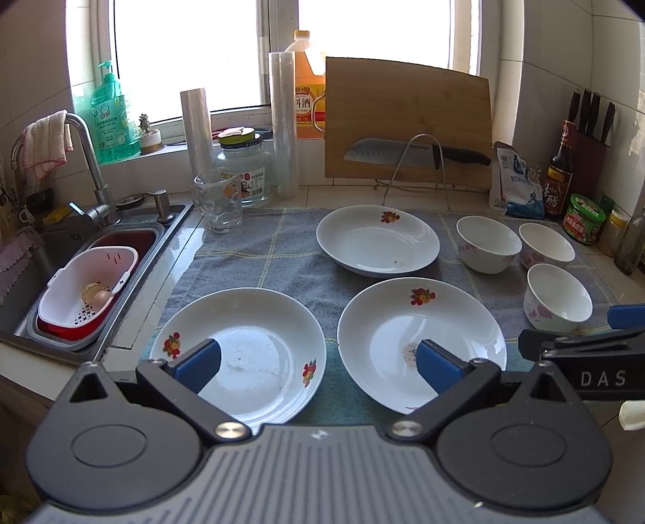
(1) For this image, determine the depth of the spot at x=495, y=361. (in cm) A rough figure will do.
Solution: approximately 26 centimetres
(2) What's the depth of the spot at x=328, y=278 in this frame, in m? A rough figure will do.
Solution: approximately 0.40 metres
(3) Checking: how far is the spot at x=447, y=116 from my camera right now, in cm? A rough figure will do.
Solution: approximately 51 centimetres
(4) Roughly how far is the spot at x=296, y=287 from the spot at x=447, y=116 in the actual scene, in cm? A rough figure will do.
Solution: approximately 46 centimetres
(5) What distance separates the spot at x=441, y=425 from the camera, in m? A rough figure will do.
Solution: approximately 0.06 metres
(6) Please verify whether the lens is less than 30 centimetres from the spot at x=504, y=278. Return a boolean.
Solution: false
